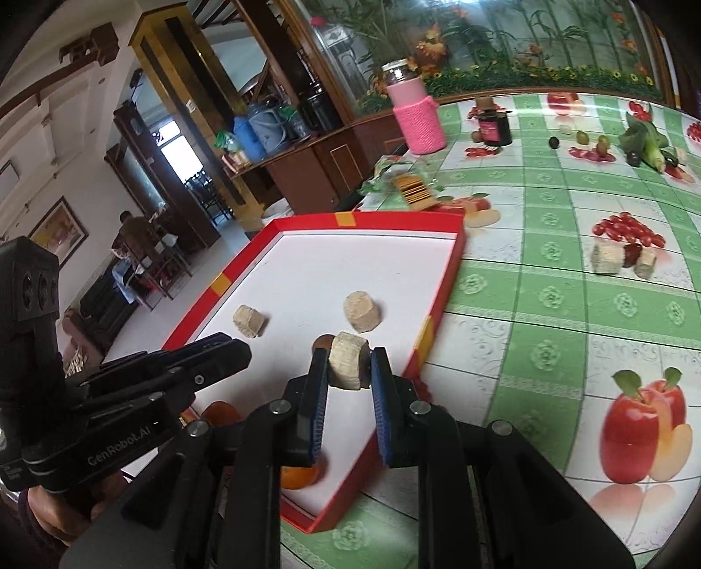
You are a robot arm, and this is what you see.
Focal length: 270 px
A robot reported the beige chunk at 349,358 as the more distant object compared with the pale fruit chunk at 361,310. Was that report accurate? no
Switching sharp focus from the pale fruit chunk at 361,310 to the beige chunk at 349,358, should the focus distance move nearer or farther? nearer
